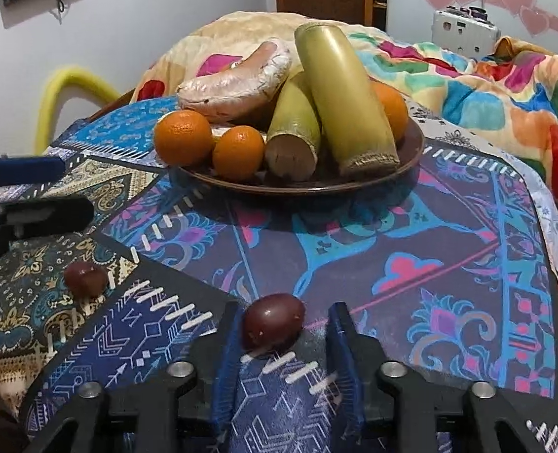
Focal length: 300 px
* **camera range to the spot at pixel (243, 170):** 17 centimeters
* **the spot at pixel (389, 253) depth value:** 15 centimeters
* **the spot at pixel (243, 170) distance from the spot at pixel (384, 263):** 9 centimeters
* **more distant of the spot at pixel (35, 318) / the spot at pixel (491, 114):** the spot at pixel (491, 114)
* **Euclidean distance the spot at pixel (287, 143) to the spot at pixel (35, 318):** 17 centimeters
* **Euclidean the spot at pixel (491, 114)–the spot at pixel (297, 165):** 44 centimeters
* **depth of the spot at pixel (287, 143):** 16 centimeters
